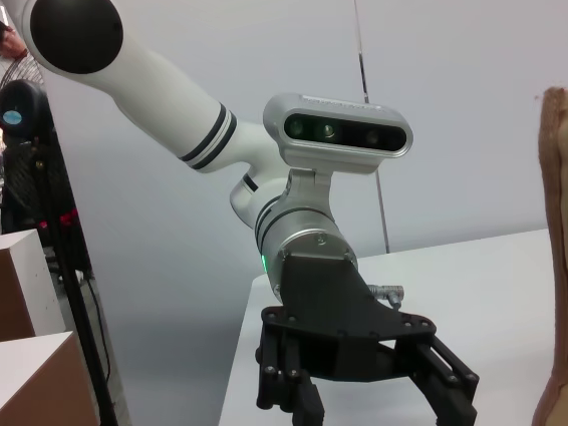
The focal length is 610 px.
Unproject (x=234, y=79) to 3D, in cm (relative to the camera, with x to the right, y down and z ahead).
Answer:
(-6.6, -17.8, 81.7)

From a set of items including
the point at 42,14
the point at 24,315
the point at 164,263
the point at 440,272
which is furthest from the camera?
the point at 24,315

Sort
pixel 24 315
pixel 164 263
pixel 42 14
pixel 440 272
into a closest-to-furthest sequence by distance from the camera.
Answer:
pixel 42 14 → pixel 440 272 → pixel 164 263 → pixel 24 315

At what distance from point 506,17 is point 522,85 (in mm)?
90

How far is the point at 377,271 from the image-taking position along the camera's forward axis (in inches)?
31.16

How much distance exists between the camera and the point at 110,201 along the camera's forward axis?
2.887 feet

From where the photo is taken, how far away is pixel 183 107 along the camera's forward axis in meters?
0.527

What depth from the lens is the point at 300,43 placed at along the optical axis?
801 millimetres

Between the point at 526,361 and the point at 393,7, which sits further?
the point at 393,7

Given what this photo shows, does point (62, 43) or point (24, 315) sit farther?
point (24, 315)

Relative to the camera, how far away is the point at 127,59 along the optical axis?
0.486m

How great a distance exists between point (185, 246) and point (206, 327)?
0.131 meters

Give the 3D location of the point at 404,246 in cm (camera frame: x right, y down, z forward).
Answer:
(17.3, 4.7, 86.6)

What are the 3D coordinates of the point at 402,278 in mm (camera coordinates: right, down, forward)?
(148, 81, 753)

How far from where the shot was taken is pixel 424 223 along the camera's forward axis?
85.7 centimetres

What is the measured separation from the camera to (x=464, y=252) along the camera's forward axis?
0.805 metres

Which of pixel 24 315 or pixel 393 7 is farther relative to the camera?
pixel 24 315

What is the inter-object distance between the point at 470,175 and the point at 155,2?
18.82 inches

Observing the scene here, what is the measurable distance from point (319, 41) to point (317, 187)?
1.225ft

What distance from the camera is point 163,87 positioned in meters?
0.513

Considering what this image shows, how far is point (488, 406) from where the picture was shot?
1.530ft

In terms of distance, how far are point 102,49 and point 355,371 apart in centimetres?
30.6

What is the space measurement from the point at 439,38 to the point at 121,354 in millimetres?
651
